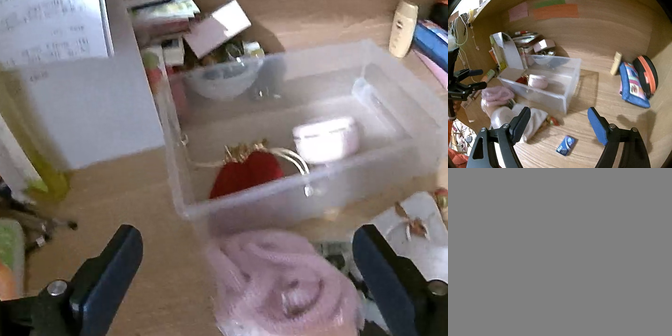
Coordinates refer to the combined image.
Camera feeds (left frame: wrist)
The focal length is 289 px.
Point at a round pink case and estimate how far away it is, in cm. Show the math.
Location: (326, 139)
Edges: (296, 147), (359, 135)
Apparent size = √((359 - 296)² + (147 - 135)²) = 64 px
Physical size ≈ 5.7 cm
Depth = focal length × physical size / apparent size = 289 × 5.7 / 64 = 25.7 cm
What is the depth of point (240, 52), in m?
0.32
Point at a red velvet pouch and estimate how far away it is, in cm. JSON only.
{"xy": [249, 172], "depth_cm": 25.1}
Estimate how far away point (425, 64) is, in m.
0.42
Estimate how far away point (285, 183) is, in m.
0.18
